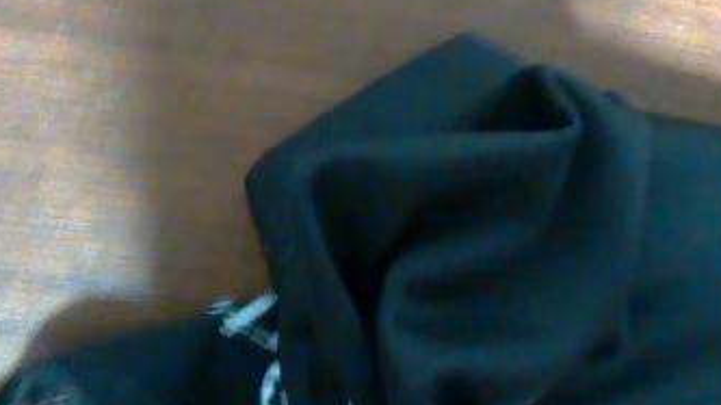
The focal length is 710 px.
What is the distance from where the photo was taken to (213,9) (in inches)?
5.55

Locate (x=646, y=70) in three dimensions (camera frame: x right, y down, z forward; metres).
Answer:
(0.063, -0.029, 0.152)

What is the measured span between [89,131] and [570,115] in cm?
9.0

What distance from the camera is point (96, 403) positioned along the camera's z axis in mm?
125

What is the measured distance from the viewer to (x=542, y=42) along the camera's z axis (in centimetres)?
14.9

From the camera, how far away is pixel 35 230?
5.42 inches

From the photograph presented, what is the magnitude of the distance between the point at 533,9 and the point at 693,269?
0.06m

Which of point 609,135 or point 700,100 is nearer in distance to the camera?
point 609,135

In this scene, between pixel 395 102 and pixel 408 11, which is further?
pixel 408 11

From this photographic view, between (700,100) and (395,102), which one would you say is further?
(700,100)

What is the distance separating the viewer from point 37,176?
140 mm

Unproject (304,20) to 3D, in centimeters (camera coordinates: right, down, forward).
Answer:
(-1.1, -3.6, 14.3)

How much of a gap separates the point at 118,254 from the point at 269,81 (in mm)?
45

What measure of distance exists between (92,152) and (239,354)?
0.162 ft

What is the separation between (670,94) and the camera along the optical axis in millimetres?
152

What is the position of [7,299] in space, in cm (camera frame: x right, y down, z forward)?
(-6.7, 1.9, 13.7)

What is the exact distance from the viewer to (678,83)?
15.3 centimetres

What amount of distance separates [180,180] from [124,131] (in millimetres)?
14

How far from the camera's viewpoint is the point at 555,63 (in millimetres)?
149

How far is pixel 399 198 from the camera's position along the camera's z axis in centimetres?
11.5

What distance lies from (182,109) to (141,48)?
0.01m
